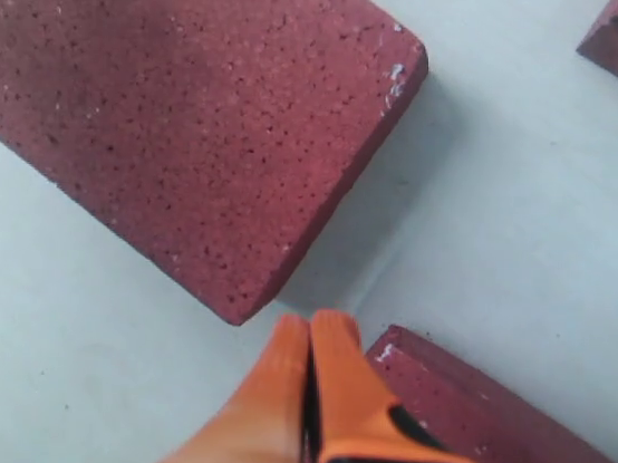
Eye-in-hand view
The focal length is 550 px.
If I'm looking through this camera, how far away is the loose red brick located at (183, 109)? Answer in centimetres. It's about 19.4 cm away.
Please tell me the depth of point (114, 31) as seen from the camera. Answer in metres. The depth is 0.197 m.
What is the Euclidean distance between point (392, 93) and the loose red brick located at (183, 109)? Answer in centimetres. I'd say 7.4 cm.
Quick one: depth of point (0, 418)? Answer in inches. About 11.2 in.
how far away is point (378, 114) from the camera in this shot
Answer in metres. Somewhere near 0.179 m.
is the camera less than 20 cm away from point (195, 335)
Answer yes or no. No.
